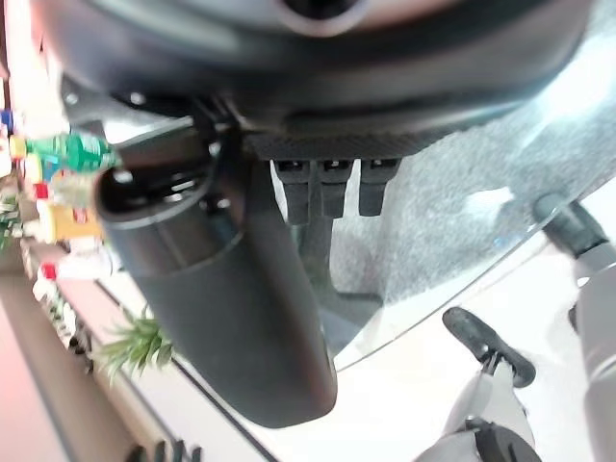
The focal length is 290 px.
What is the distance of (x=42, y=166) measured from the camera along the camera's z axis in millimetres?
509

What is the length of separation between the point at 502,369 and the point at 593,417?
1.361 ft

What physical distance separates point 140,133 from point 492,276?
27.54 inches

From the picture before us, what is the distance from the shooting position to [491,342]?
60.1 centimetres

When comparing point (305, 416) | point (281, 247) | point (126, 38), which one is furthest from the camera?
point (305, 416)

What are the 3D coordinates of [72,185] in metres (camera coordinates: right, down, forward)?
(-0.402, -0.093, 0.492)

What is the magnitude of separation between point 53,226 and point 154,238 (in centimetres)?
59.8

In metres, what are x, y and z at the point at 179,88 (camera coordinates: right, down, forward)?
(-0.022, -0.026, 0.050)

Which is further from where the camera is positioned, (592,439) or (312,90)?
(592,439)

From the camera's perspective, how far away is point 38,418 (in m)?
1.200

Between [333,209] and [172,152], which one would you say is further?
[333,209]

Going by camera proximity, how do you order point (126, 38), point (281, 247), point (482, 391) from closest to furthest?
point (126, 38), point (281, 247), point (482, 391)

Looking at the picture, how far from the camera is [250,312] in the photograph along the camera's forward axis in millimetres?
70

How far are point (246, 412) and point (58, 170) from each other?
1.985 feet

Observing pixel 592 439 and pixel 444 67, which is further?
pixel 592 439

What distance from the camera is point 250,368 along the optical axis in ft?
0.253

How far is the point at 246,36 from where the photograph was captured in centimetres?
4.3

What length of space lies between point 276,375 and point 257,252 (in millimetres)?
39

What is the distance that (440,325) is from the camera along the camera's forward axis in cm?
65.6

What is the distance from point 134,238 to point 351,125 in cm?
4.7

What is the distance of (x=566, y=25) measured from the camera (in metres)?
0.044

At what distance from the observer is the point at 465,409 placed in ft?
1.335

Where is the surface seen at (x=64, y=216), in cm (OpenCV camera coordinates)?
(-41.8, -4.0, 49.4)
